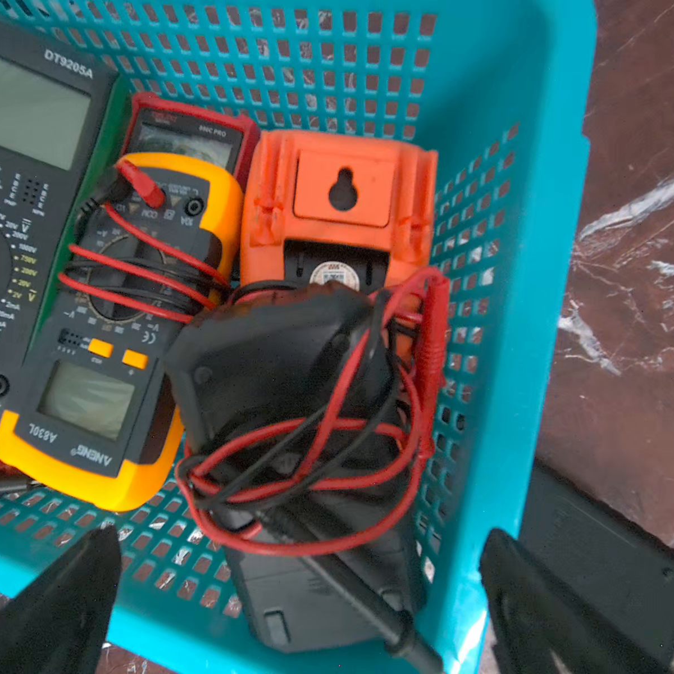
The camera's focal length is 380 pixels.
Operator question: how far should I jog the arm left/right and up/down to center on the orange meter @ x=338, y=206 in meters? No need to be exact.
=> Right: 0.02m, then up: 0.06m.
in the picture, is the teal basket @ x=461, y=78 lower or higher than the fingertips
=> Higher.
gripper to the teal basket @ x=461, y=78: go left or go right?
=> Right.
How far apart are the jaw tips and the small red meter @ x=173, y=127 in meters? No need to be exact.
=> 0.21m.
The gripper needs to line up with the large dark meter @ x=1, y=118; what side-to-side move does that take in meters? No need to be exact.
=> Left: 0.13m.
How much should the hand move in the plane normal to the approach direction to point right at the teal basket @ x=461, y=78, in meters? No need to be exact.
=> Right: 0.07m, then up: 0.11m.
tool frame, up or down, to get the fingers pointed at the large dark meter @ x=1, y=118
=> Up.
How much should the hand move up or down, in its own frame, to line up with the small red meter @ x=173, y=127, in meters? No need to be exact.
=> Up: 0.09m.
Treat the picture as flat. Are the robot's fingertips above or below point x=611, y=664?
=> Above.
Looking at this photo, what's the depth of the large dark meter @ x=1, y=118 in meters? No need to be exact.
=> 0.17m.
